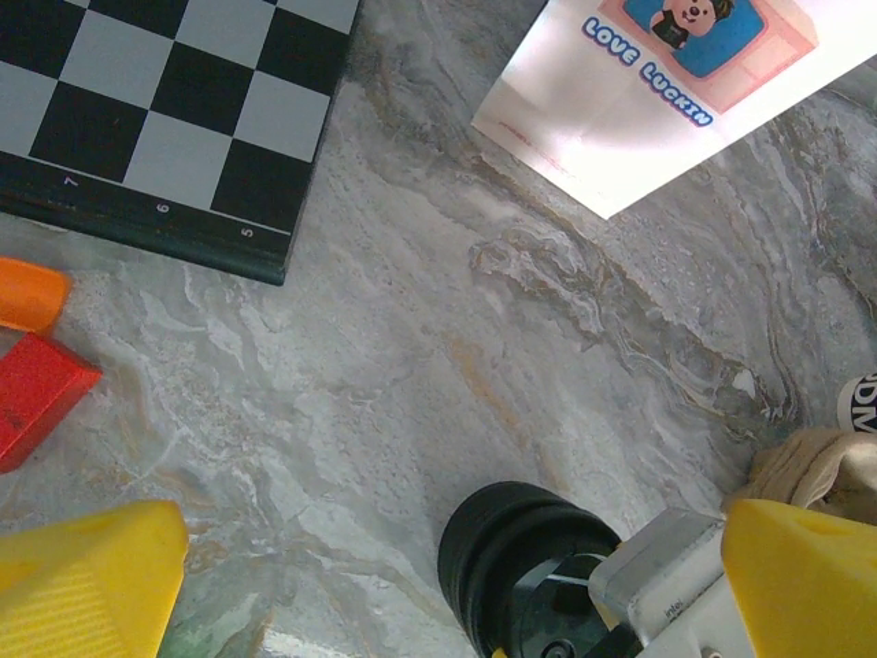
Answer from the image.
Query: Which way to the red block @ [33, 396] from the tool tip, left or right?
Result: Left.
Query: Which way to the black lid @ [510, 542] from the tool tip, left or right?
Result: Right.
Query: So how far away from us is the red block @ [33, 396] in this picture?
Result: 24.0cm.
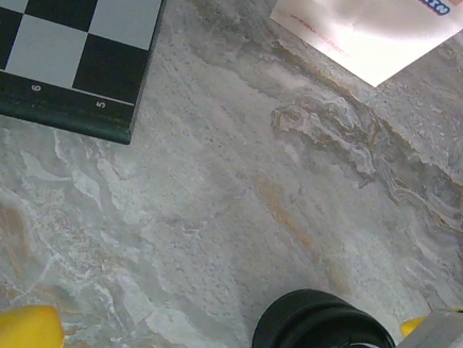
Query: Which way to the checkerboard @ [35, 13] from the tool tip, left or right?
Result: Left.
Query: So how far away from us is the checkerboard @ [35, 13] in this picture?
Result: 26.7cm.
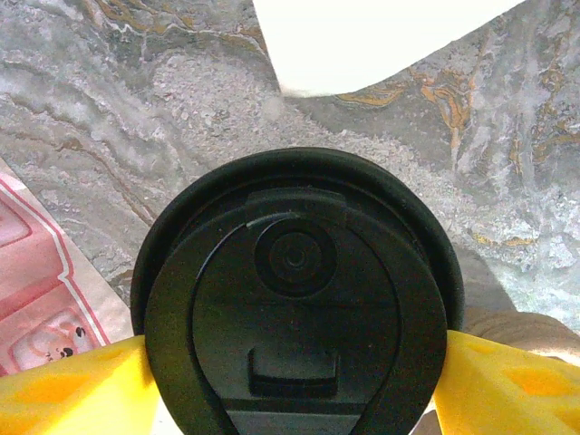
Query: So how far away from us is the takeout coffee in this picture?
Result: 8.0cm.
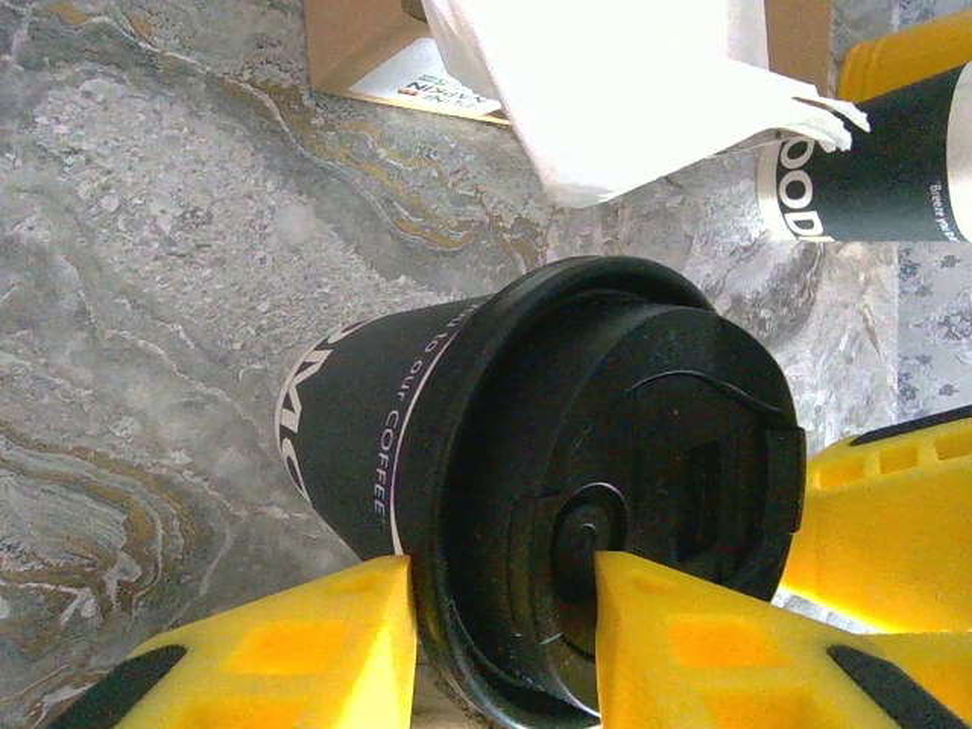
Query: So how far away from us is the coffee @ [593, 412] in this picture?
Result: 9.4cm.
